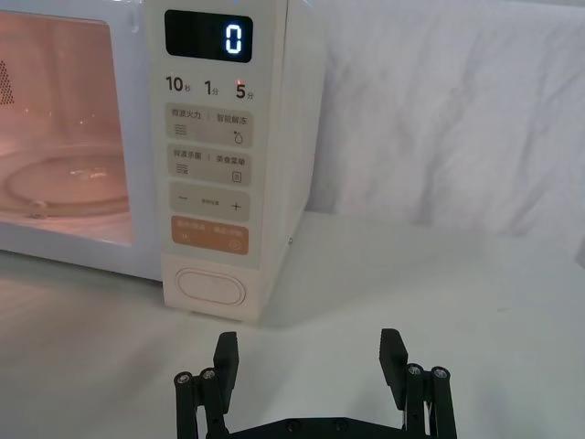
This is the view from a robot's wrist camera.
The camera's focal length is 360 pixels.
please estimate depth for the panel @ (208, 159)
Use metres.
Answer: 0.235
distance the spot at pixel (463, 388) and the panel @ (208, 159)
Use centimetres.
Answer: 25.0
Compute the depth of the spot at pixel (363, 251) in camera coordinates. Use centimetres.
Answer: 44.0
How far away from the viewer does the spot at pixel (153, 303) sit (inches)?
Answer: 12.4
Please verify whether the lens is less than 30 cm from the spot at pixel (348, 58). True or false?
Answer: False.
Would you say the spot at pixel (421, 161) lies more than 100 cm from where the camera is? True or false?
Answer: False.
